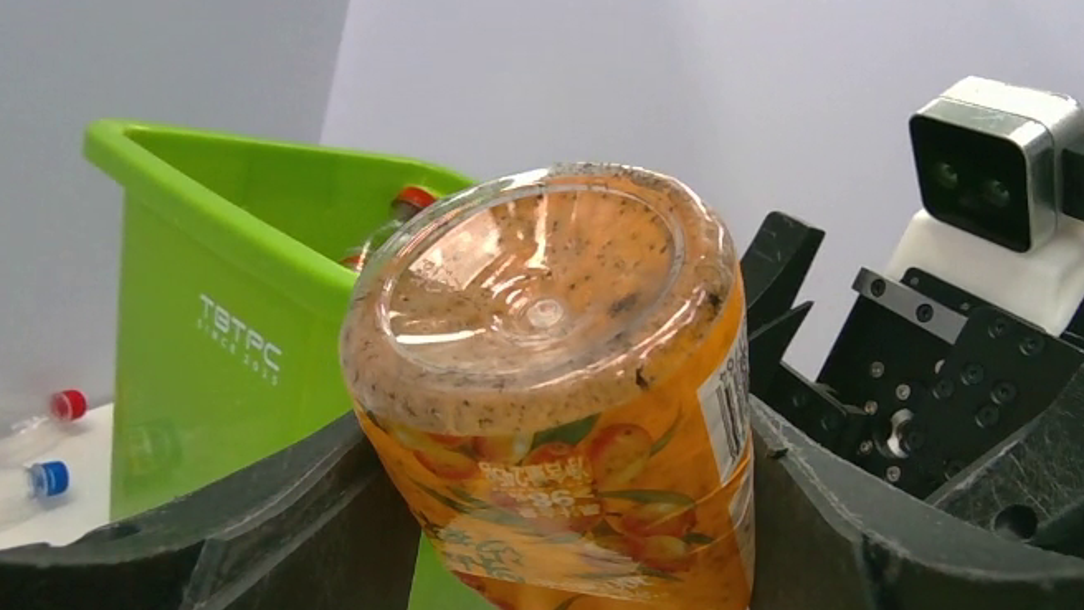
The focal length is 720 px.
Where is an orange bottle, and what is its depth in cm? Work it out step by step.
Position in the image: (544, 329)
Opposite edges: (372, 442), (748, 424)
Size in the image = sqrt((748 - 372)^2 + (442 - 424)^2) = 376 px
Actual size: about 5.3 cm
Distance = focal length * actual size / size in the image = 720 * 5.3 / 376 = 10.1 cm
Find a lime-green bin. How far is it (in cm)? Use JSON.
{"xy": [247, 225], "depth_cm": 33.8}
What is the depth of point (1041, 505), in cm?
16.1
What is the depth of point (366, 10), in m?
0.930
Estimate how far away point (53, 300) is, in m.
0.702
